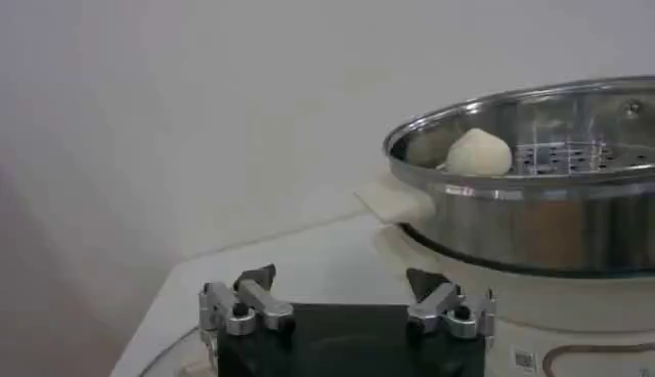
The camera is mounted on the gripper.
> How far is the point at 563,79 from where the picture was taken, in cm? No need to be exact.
About 65cm.
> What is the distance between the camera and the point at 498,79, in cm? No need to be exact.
It's about 64cm away.
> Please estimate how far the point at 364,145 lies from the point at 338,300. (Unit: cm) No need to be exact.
It's about 31cm.
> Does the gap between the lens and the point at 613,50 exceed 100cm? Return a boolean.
False
